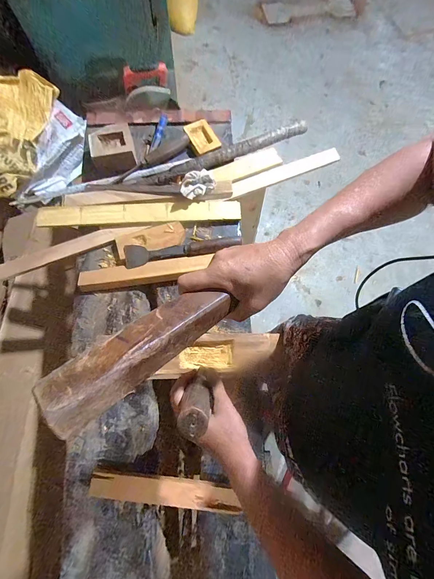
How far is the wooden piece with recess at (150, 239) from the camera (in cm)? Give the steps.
Edges: (116, 249), (185, 230)
Physical size ≈ 16.9 cm
Size in the image = sqrt((185 - 116)^2 + (249 - 230)^2) = 72 px
Focal length ≈ 270 px
Distance from the camera = focal length * physical size / size in the image = 270 * 16.9 / 72 = 63.4 cm
